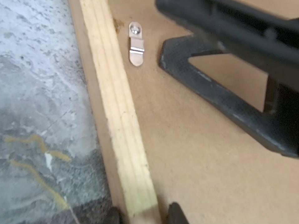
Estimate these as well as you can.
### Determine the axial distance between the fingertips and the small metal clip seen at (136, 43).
For the fingertips to be even with the small metal clip seen at (136, 43), the arm must advance 2.1 inches.

